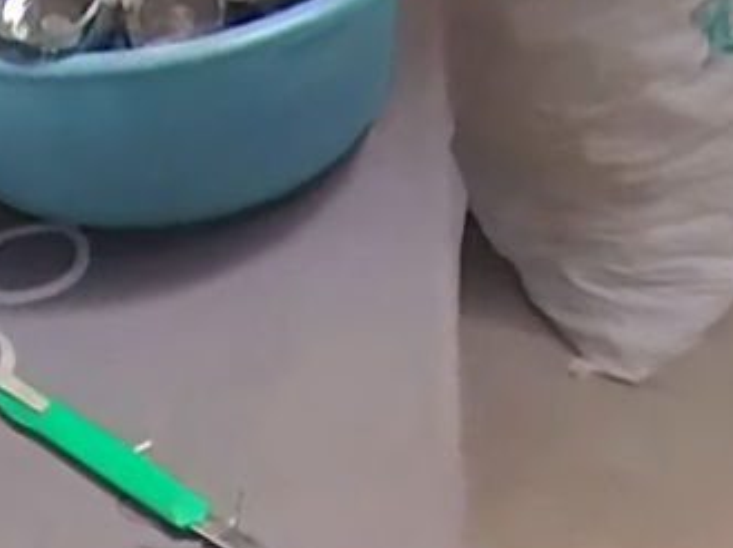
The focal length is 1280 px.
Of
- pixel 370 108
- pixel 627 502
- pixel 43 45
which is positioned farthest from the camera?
pixel 627 502

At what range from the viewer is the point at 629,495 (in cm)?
134.7

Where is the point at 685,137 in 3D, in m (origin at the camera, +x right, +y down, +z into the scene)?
(0.353, -0.151, 1.431)

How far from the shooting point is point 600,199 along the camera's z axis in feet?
4.80

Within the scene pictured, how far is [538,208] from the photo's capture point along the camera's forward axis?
1.47 m

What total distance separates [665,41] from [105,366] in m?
0.93

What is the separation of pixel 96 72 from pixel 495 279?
1103 millimetres

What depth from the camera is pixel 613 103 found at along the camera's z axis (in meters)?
1.37

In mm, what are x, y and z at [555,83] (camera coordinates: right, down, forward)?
(196, -197, 1340)

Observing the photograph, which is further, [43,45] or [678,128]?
[678,128]

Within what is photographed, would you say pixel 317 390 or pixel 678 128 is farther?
pixel 678 128

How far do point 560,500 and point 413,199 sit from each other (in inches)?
31.55

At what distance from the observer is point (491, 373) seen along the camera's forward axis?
1.45 meters

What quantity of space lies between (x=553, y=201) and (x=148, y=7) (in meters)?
0.99

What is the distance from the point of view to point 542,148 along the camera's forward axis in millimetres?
1406

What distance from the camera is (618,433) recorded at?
1417 millimetres

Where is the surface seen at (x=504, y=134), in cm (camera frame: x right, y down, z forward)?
(14.9, -15.0, 138.9)

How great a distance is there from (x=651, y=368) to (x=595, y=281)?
12.1 cm

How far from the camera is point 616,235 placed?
1504mm

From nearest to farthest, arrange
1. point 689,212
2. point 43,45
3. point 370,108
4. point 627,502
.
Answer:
point 43,45 < point 370,108 < point 627,502 < point 689,212

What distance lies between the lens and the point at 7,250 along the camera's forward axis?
0.61 meters

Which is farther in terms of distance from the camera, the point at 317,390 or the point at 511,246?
the point at 511,246

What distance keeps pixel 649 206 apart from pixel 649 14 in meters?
0.25
